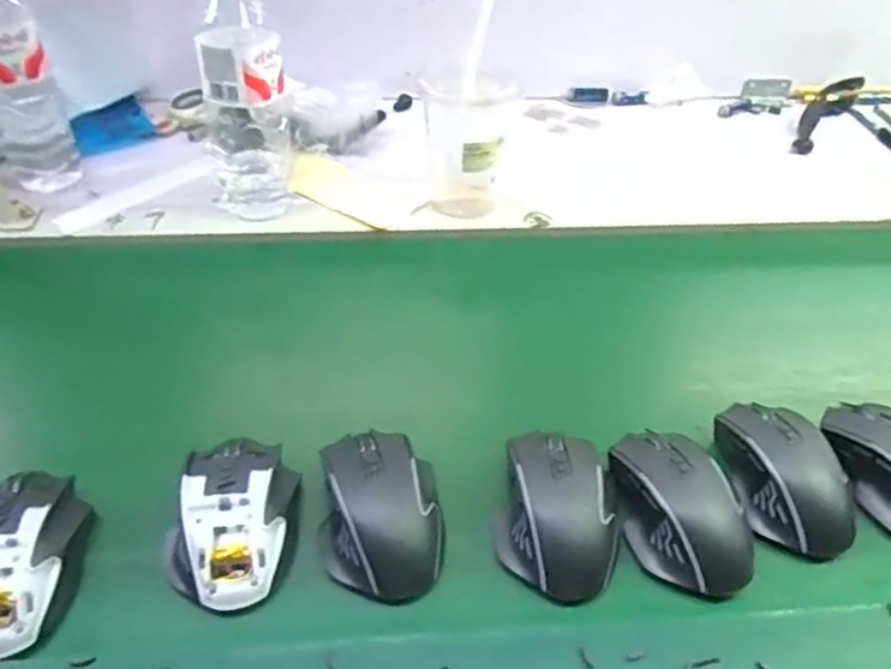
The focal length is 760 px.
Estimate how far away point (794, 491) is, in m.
0.475
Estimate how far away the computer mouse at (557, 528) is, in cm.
46.6
